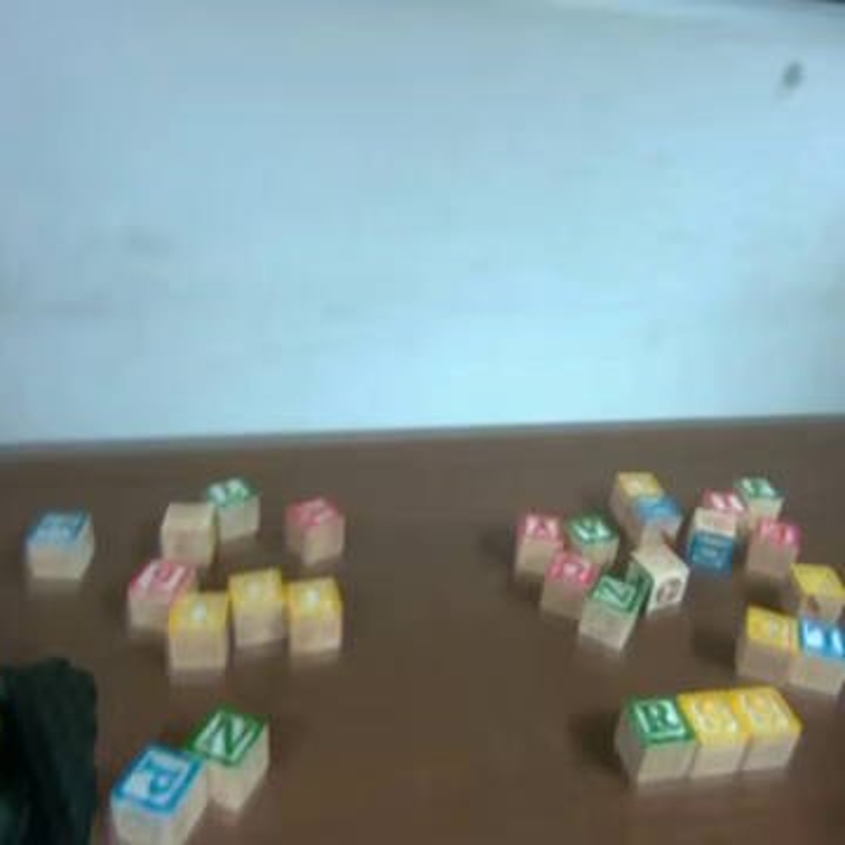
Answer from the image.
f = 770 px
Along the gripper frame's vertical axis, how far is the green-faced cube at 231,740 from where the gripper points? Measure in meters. 0.224 down
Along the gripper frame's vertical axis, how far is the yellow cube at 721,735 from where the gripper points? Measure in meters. 0.249 down
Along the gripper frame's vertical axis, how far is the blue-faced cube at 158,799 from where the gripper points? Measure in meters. 0.223 down
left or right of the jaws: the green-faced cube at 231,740 left
